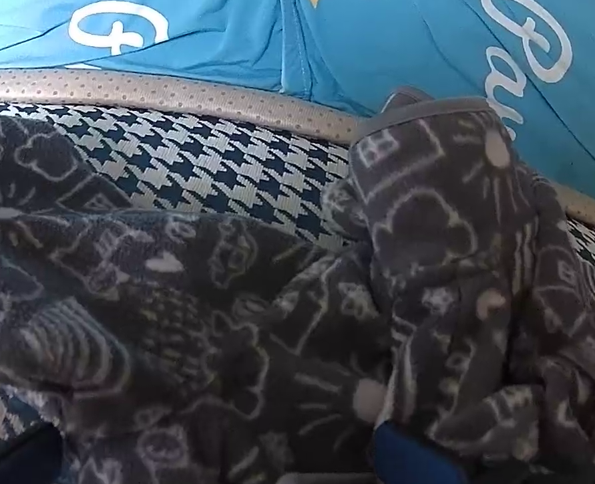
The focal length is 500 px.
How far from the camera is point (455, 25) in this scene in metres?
0.32

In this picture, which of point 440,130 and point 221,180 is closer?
point 440,130

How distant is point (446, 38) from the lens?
12.64 inches

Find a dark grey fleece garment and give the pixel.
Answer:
[212,318]

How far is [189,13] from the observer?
314 millimetres

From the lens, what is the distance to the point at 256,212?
0.860 ft

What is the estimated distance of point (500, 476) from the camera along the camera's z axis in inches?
3.22

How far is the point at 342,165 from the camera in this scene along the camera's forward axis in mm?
312

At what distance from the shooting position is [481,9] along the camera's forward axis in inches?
12.27

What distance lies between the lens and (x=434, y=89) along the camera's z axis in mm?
338

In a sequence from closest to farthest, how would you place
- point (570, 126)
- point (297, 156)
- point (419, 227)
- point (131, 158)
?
1. point (419, 227)
2. point (131, 158)
3. point (297, 156)
4. point (570, 126)

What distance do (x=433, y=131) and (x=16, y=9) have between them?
32.0 cm

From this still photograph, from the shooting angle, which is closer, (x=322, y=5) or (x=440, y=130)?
(x=440, y=130)

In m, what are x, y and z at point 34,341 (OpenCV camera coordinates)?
(-0.066, 0.024, 0.111)

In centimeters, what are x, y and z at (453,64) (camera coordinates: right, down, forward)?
(11.4, -12.8, 33.0)

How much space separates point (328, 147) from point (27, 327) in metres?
0.25

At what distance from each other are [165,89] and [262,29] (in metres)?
0.08

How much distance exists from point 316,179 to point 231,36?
0.395ft
